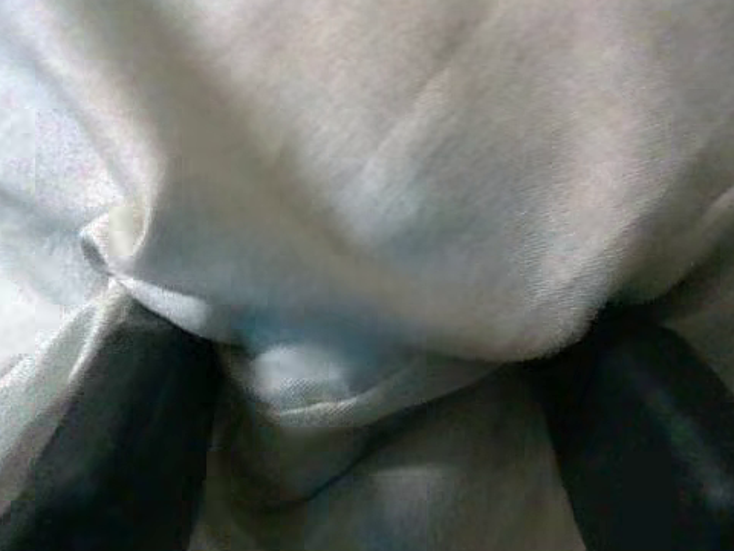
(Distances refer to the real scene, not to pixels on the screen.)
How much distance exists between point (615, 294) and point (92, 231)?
0.06m

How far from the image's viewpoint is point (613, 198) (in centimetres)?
6.4

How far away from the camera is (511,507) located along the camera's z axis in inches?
3.70

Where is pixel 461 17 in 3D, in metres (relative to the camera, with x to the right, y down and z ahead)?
(0.009, -0.026, 0.063)

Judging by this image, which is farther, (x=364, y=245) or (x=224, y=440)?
(x=224, y=440)

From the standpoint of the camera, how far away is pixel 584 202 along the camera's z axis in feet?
0.21

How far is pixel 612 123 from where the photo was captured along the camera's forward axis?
64mm

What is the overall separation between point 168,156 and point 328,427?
0.126 ft

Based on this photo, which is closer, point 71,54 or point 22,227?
point 71,54

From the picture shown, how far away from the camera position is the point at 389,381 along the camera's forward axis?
7.2cm

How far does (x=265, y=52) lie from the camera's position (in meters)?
0.06

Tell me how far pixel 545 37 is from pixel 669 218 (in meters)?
0.02

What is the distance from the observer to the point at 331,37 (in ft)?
0.21

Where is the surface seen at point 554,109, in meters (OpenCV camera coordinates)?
(0.019, -0.017, 0.064)

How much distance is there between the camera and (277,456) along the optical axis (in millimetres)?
84

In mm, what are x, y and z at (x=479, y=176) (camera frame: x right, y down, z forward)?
(11, -10, 63)

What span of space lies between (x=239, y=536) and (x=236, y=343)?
3.2 cm

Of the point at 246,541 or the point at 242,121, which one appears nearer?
the point at 242,121

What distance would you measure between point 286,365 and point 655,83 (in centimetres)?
5.0

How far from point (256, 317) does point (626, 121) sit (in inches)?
1.71

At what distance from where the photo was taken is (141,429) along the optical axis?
6.1 cm
